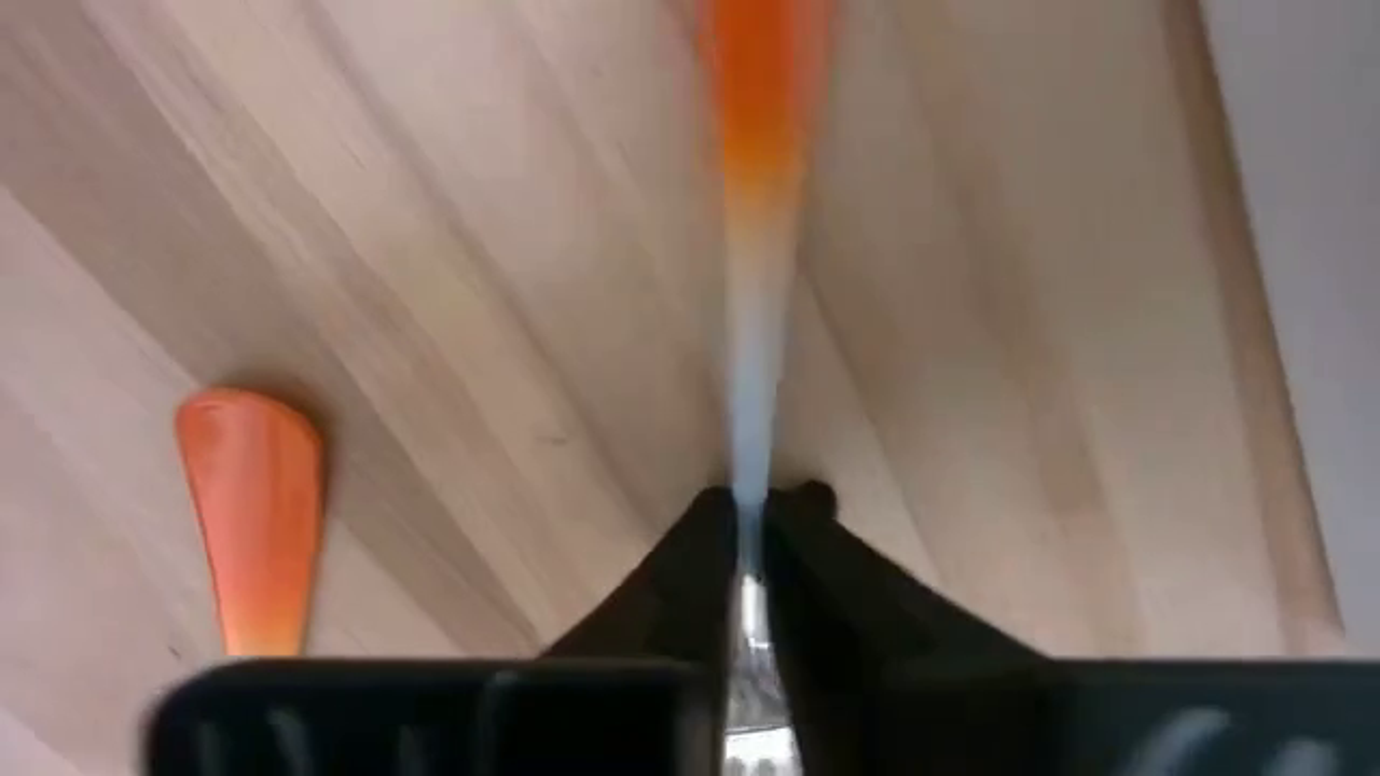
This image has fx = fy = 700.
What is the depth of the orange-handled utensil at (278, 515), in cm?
9.8
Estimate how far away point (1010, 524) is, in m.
0.096
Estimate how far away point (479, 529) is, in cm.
9.7
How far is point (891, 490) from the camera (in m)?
0.094
